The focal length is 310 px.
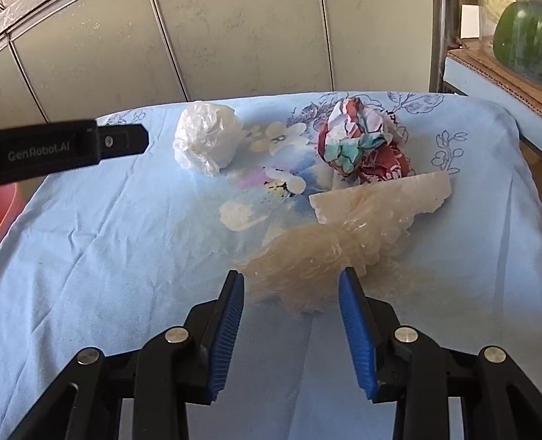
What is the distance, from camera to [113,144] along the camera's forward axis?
14.5 centimetres

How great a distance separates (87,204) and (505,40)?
466 millimetres

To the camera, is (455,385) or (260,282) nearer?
(455,385)

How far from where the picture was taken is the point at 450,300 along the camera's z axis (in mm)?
145

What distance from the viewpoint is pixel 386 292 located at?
156 mm

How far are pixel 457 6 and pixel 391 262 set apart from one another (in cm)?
32.5

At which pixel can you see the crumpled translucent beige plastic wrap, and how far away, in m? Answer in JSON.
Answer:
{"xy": [330, 254], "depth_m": 0.144}

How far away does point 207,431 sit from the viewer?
0.421ft

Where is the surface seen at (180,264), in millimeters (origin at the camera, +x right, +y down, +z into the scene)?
(-63, 31, 206)

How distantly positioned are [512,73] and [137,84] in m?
0.762

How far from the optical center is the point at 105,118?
372 millimetres

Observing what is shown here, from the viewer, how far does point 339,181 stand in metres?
0.226

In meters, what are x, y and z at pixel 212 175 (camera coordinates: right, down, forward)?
(-0.051, -0.038, 0.261)

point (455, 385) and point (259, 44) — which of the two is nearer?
point (455, 385)

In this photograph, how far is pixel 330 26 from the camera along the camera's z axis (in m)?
0.669

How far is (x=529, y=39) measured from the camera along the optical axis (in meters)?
0.177

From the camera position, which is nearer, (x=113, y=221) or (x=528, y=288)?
(x=528, y=288)

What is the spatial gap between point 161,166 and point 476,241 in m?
0.276
